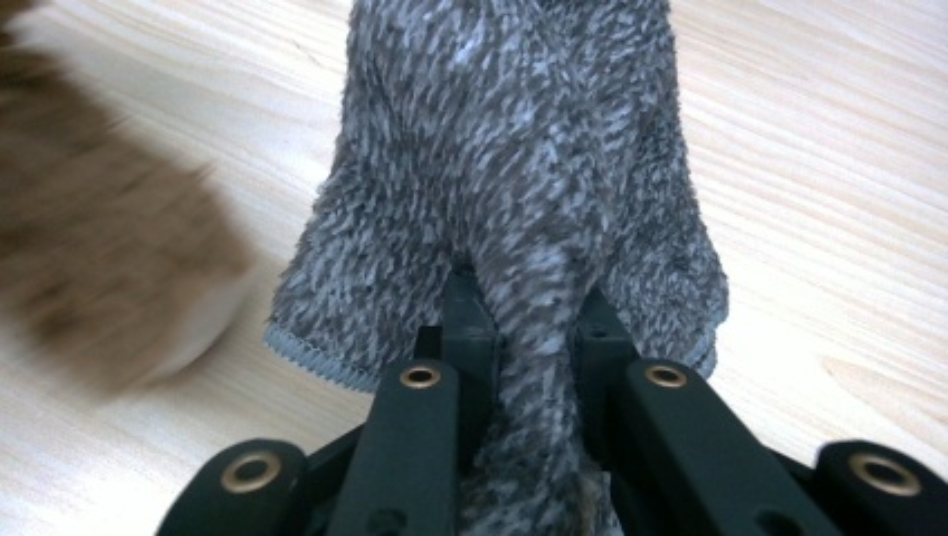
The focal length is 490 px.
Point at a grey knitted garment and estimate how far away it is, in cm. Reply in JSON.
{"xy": [510, 166], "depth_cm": 8.5}
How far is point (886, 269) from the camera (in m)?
0.231
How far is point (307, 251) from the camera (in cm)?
10.9
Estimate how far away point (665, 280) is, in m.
0.129
